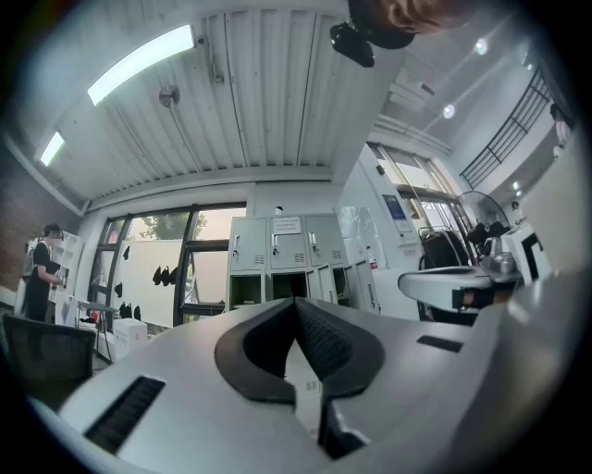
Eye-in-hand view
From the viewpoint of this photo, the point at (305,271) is 968 millimetres away.
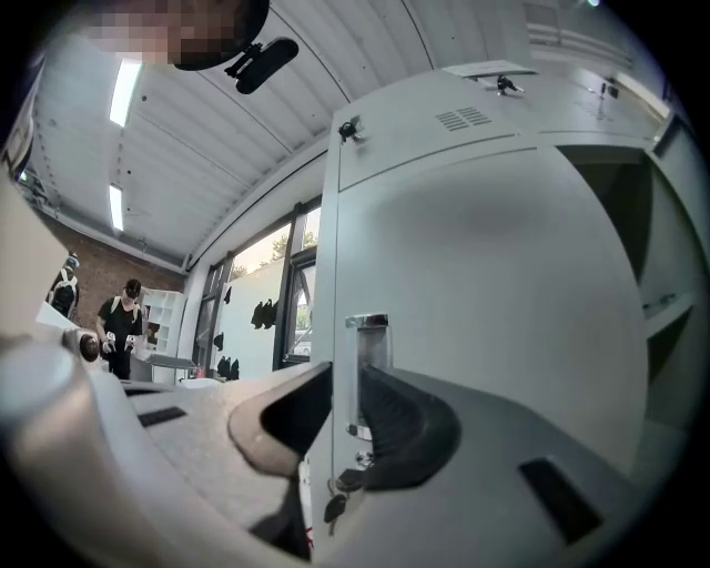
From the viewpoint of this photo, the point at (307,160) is 1271 millimetres away.
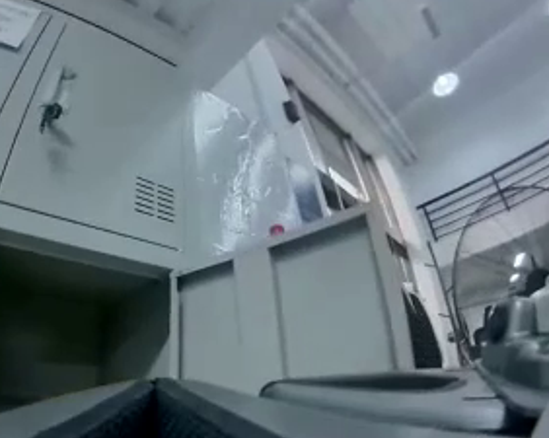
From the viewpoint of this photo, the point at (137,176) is 379 millimetres away.
